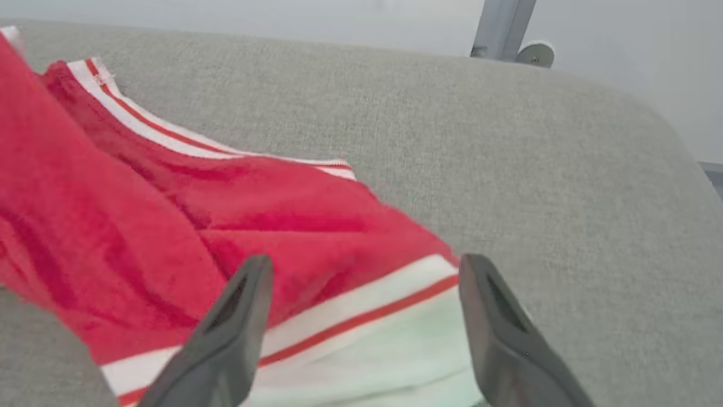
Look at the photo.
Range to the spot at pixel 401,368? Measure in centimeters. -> It's about 15.8 cm away.
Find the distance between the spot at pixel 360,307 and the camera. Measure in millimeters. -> Somewhere near 162 mm.
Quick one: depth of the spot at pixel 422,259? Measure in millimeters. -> The spot at pixel 422,259 sits about 166 mm away.
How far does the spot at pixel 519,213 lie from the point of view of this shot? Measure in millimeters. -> Depth: 235 mm.
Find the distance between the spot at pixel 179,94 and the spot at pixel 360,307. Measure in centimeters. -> The distance is about 18.2 cm.
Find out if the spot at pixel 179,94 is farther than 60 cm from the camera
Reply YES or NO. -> NO
